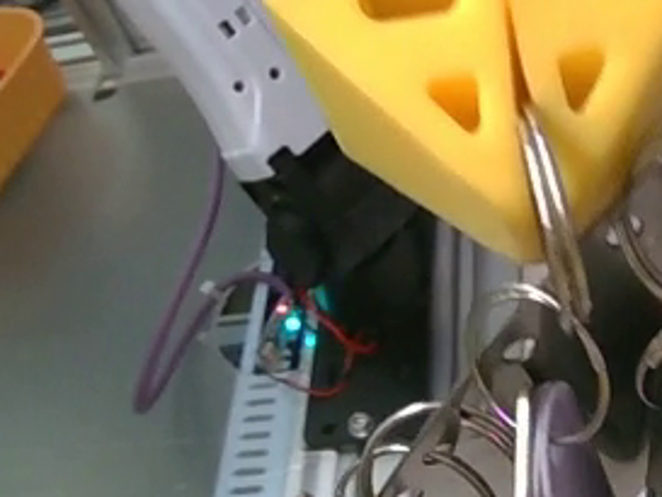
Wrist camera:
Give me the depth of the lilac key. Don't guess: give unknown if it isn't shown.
I'd estimate 10.3 centimeters.
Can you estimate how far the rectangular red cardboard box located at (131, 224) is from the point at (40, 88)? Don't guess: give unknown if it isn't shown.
unknown
